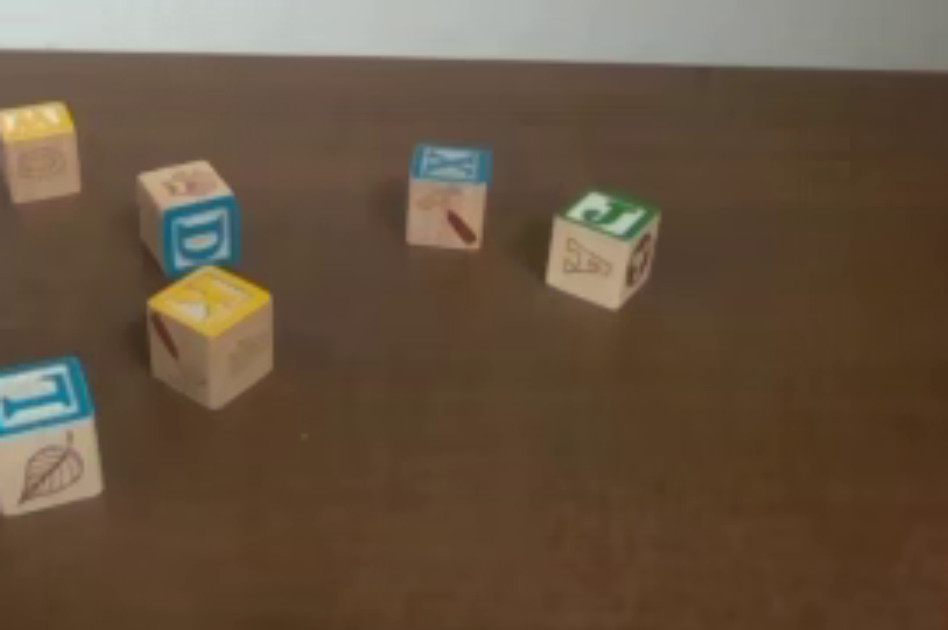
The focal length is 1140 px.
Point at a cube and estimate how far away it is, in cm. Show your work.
Pixel: (40, 442)
Edge pixels: (28, 365), (54, 506)
Apparent span = sqrt((54 - 28)**2 + (506 - 365)**2) = 143 px
Actual span ~ 4.2 cm
Distance from the camera = focal length * actual span / apparent span = 1140 * 4.2 / 143 = 33.5 cm
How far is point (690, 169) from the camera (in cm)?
52.2
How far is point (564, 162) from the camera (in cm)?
52.7
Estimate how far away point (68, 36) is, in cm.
63.1
